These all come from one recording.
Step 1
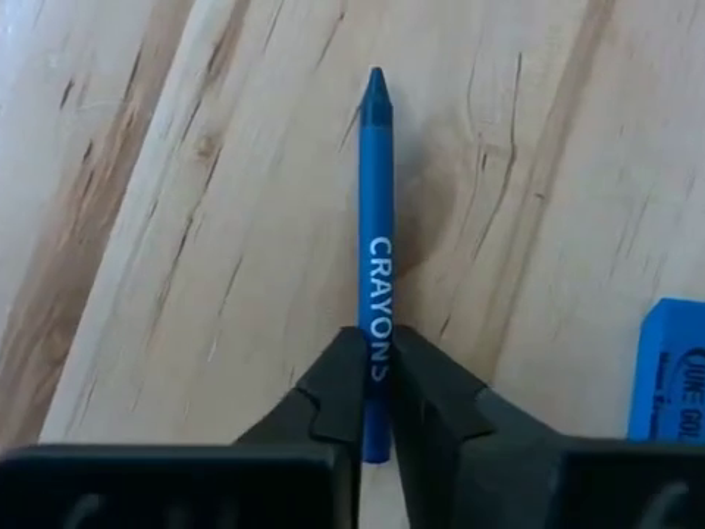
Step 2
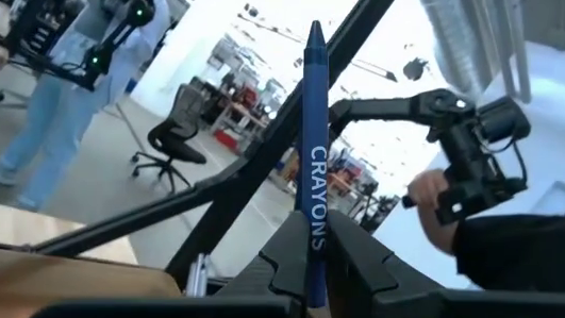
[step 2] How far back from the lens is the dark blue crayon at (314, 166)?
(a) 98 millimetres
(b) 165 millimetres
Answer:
(a) 98 millimetres
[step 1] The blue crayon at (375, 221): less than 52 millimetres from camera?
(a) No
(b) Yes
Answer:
(a) No
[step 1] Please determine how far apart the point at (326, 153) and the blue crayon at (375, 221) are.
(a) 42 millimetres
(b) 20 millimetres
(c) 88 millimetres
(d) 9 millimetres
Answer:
(b) 20 millimetres
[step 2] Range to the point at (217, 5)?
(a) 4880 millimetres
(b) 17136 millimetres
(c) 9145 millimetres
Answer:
(a) 4880 millimetres
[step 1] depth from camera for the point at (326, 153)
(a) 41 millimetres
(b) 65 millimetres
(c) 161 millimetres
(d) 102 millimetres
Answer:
(d) 102 millimetres
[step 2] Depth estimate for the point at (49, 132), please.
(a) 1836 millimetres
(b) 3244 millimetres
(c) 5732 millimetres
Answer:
(a) 1836 millimetres
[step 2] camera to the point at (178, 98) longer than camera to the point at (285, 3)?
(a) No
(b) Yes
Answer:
(a) No
